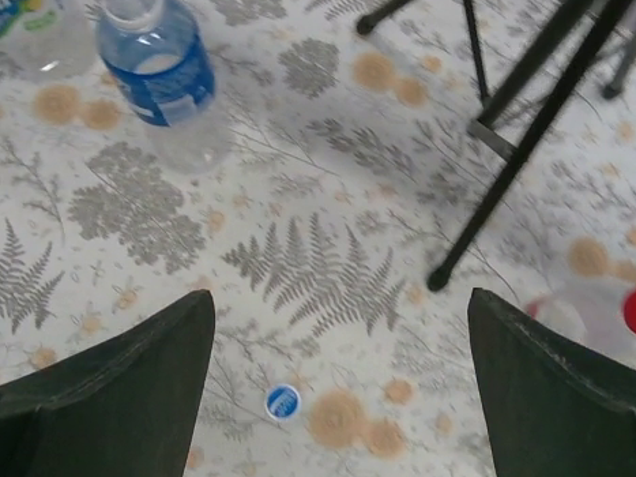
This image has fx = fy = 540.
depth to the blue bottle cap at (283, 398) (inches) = 16
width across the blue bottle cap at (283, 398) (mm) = 27
